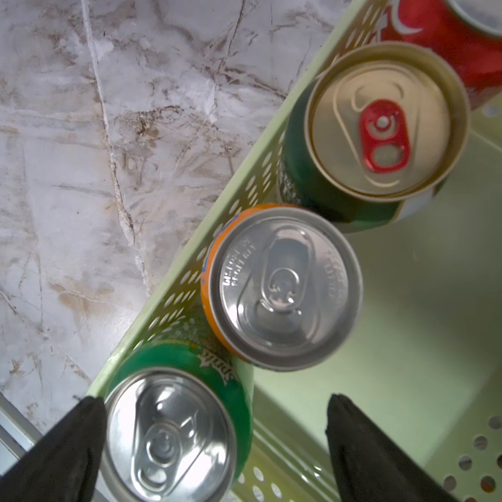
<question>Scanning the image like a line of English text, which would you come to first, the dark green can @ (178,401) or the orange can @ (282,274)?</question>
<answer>the dark green can</answer>
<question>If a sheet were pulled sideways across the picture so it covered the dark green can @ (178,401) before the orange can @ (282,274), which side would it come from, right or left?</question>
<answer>left</answer>
